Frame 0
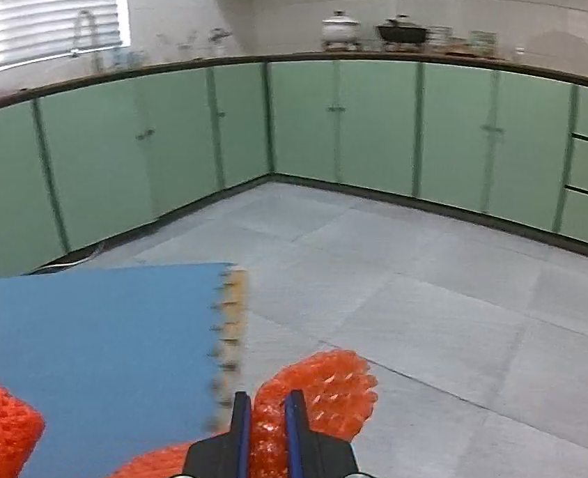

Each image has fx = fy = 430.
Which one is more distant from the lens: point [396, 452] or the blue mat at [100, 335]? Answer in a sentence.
For point [396, 452] versus the blue mat at [100, 335], the deeper object is point [396, 452].
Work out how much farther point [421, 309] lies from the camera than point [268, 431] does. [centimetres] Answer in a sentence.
Point [421, 309] is farther from the camera than point [268, 431] by 120 centimetres.
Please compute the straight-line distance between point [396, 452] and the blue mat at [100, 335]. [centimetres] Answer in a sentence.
From point [396, 452] to the blue mat at [100, 335] it is 70 centimetres.
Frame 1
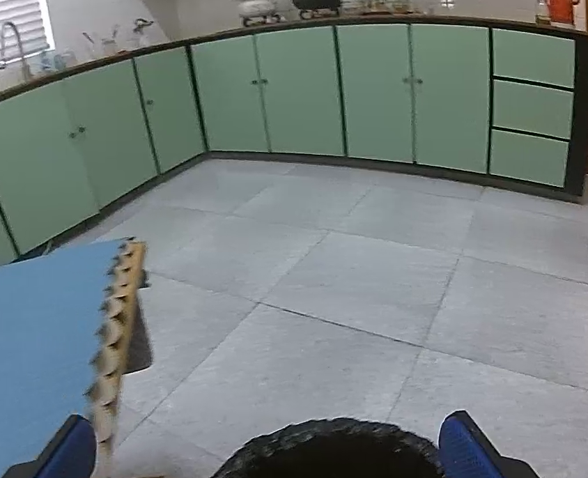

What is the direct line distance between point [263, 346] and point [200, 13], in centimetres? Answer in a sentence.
The 3D distance between point [263, 346] and point [200, 13] comes to 266 centimetres.
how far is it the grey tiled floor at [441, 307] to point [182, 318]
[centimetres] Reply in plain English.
Straight-line distance, the grey tiled floor at [441, 307] to point [182, 318]: 76 centimetres.
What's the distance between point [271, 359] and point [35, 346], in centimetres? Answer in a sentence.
The distance of point [271, 359] from point [35, 346] is about 74 centimetres.
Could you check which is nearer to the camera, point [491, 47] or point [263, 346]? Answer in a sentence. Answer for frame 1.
Looking at point [491, 47] and point [263, 346], what sits nearer the lens is point [263, 346].
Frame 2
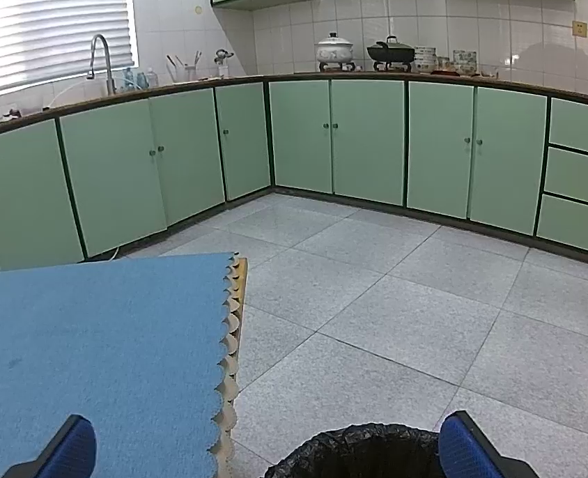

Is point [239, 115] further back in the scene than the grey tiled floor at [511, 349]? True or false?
true
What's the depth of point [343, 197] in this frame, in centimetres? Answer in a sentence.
The distance between the lens and point [343, 197] is 258 centimetres.
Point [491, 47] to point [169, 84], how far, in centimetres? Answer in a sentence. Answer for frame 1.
Point [169, 84] lies at a distance from point [491, 47] of about 171 centimetres.
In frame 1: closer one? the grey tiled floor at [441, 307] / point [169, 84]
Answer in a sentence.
Between the grey tiled floor at [441, 307] and point [169, 84], the one closer to the camera is the grey tiled floor at [441, 307].
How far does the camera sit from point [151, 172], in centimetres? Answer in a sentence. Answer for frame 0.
The photo places point [151, 172] at a depth of 193 centimetres.
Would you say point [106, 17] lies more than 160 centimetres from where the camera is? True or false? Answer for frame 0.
true
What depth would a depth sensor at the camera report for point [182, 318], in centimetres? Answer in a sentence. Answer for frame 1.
The photo places point [182, 318] at a depth of 123 centimetres.
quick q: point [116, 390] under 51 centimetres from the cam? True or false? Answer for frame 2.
true
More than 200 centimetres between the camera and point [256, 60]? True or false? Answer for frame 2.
true
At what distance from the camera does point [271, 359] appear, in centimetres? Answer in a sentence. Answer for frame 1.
Point [271, 359] lies at roughly 105 centimetres from the camera.
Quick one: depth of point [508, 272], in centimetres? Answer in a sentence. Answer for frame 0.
Looking through the camera, point [508, 272] is about 152 centimetres away.
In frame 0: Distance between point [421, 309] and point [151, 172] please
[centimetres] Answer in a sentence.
The vector from point [421, 309] to point [151, 172] has a length of 135 centimetres.
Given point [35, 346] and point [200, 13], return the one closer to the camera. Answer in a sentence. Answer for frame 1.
Checking point [35, 346] against point [200, 13], the one with less depth is point [35, 346].
